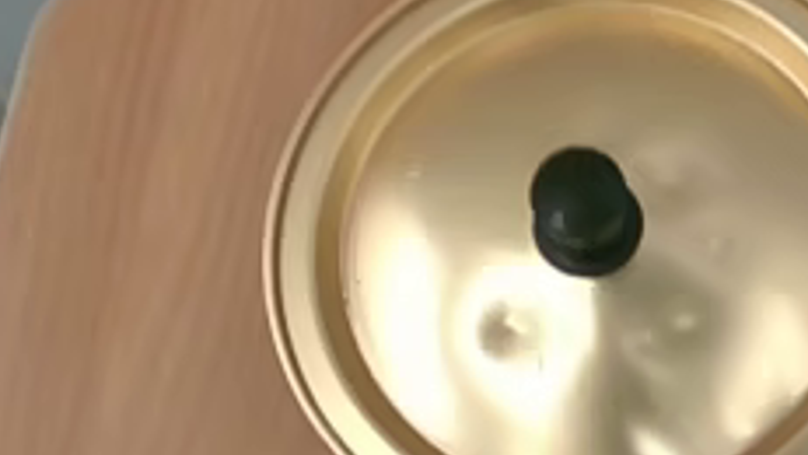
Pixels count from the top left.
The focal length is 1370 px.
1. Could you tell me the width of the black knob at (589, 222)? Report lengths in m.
About 0.027 m.
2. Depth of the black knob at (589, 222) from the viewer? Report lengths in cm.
About 32.4 cm.
